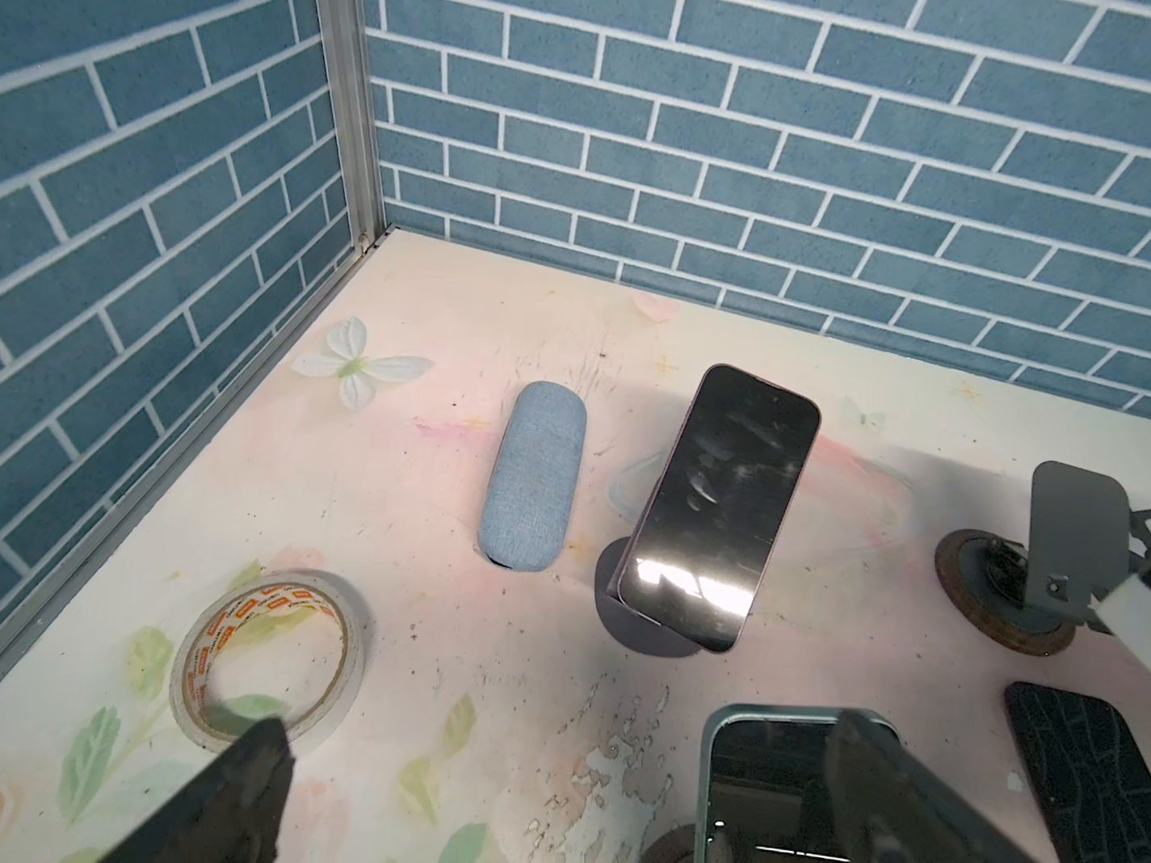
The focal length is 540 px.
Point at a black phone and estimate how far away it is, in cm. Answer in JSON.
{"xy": [696, 554], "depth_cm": 30.7}
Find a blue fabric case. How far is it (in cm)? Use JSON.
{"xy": [523, 524], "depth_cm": 35.9}
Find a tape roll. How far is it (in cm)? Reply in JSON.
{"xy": [270, 605], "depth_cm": 33.1}
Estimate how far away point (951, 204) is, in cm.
52.0
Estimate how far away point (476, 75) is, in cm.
54.7
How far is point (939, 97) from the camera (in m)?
0.468
